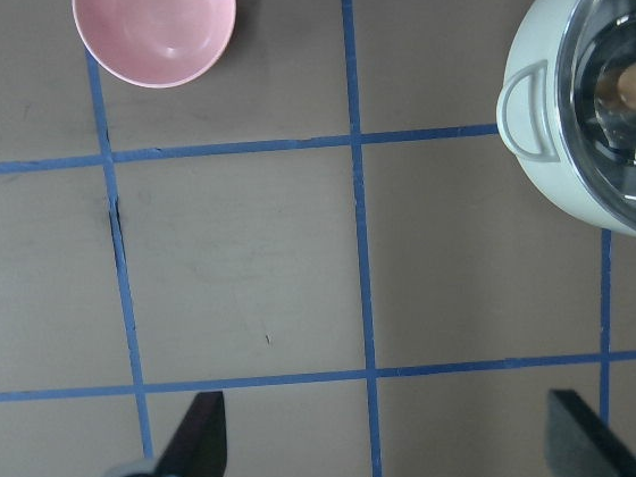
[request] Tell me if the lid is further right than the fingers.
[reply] Yes.
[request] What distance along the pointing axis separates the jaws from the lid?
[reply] 283 mm.
